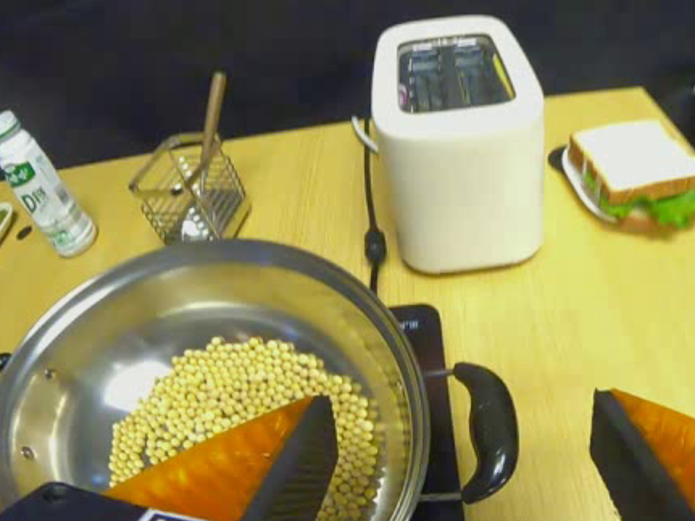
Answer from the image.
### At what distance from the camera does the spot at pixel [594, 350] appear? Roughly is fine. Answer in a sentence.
The z-distance from the camera to the spot at pixel [594, 350] is 13 in.

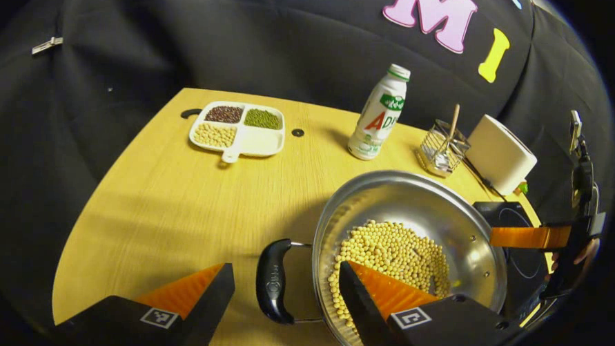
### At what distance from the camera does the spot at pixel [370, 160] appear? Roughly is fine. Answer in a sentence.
The z-distance from the camera to the spot at pixel [370, 160] is 17 in.

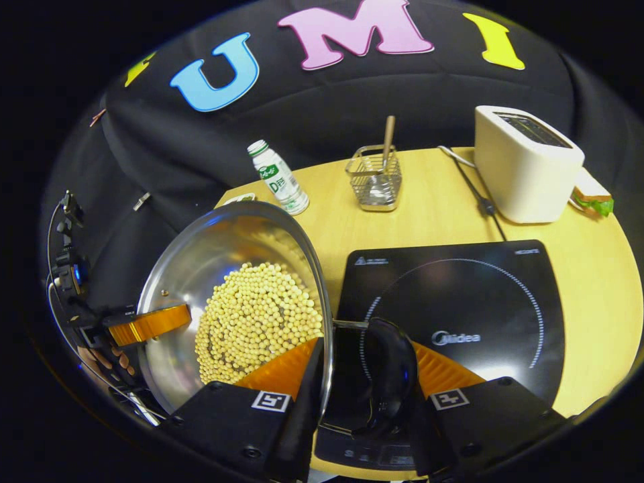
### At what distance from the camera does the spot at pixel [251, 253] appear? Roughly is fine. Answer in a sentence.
The z-distance from the camera to the spot at pixel [251, 253] is 9 in.

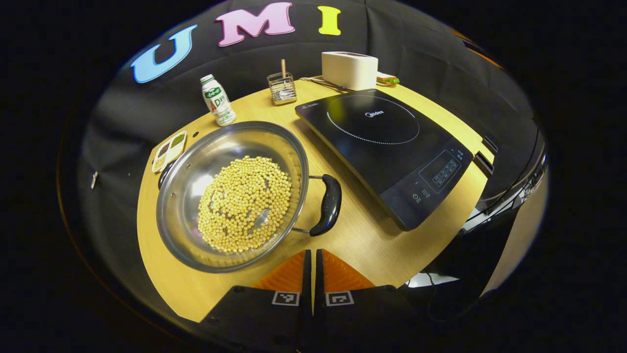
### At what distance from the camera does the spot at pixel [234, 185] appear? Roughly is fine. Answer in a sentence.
The z-distance from the camera to the spot at pixel [234, 185] is 10 in.

